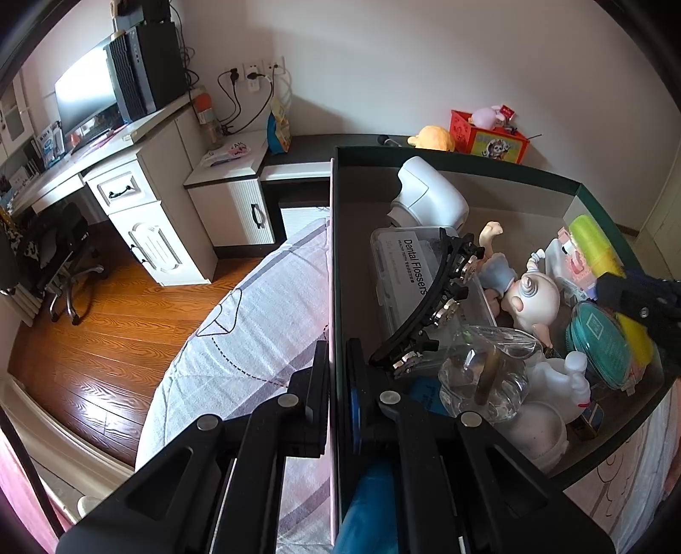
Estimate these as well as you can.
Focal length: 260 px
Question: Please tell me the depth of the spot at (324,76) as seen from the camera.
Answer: 83.5 cm

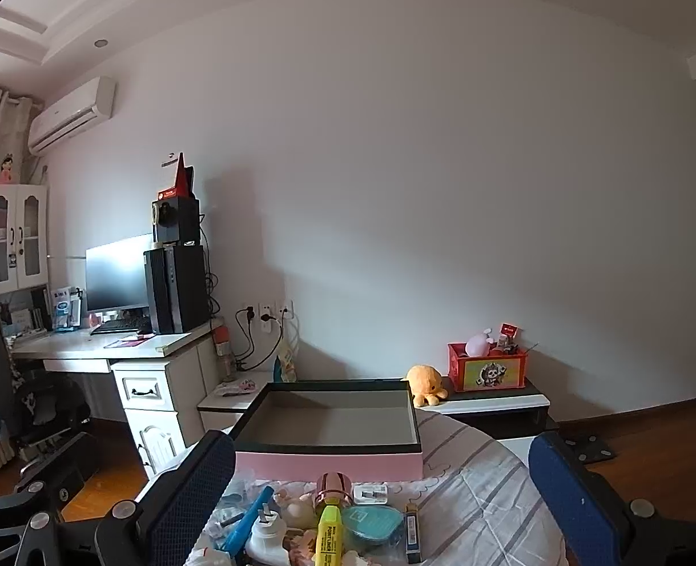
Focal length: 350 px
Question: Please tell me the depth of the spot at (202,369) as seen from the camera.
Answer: 143.4 cm

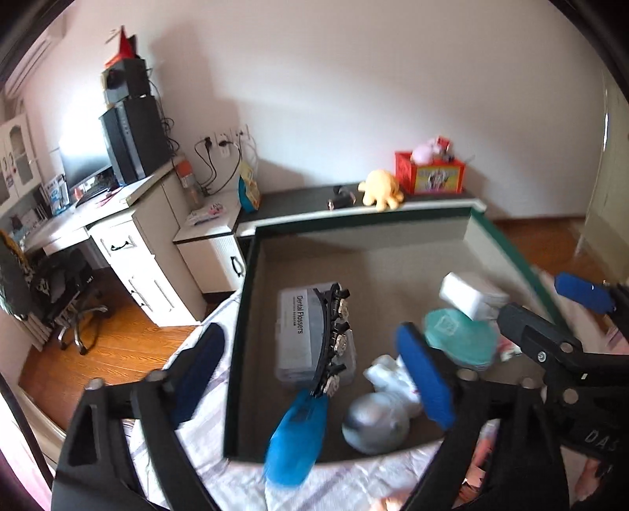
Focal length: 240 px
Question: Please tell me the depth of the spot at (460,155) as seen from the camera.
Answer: 112.7 cm

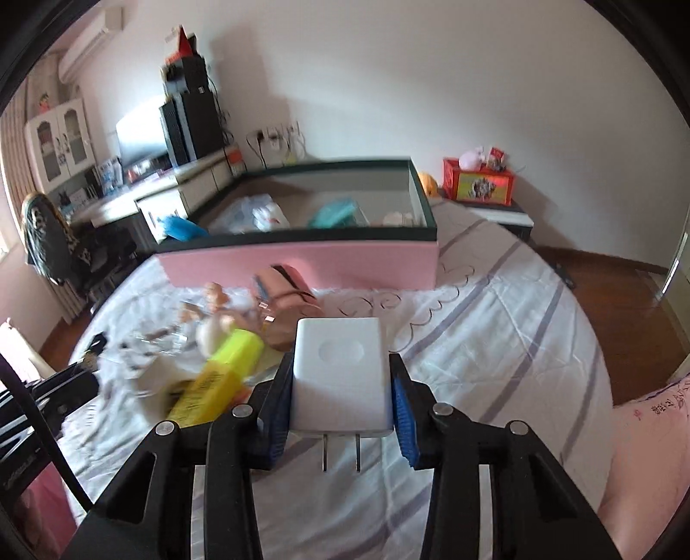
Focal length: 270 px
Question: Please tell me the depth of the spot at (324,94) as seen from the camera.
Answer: 102.5 cm

